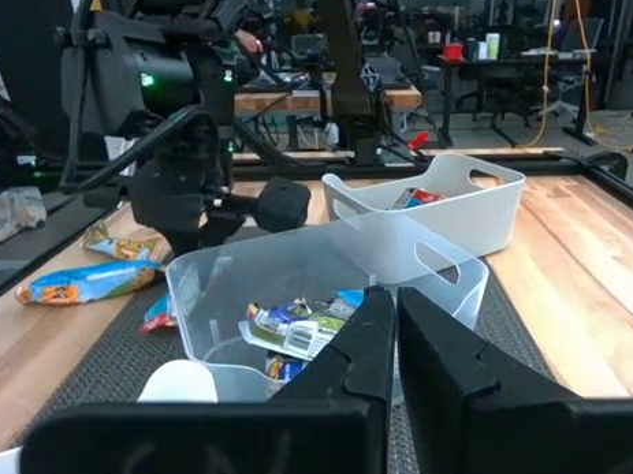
what depth is the surface at 208,190 at
Round it.
I'd estimate 35 centimetres.
Now determine: the surface at 578,58 or the surface at 379,271, which is farther from the camera?
My answer is the surface at 578,58.
What's the camera depth reading for the surface at 375,306? Round it.
Roughly 9 centimetres.
Give an estimate of the distance between the surface at 375,306 and the surface at 308,435. Round it.
Just about 6 centimetres.
Tell me: the surface at 308,435 or the surface at 546,280, which is nearer the camera?
That would be the surface at 308,435.
How far away from the viewer does the surface at 376,402 sit? Round it.
It's roughly 6 centimetres from the lens.
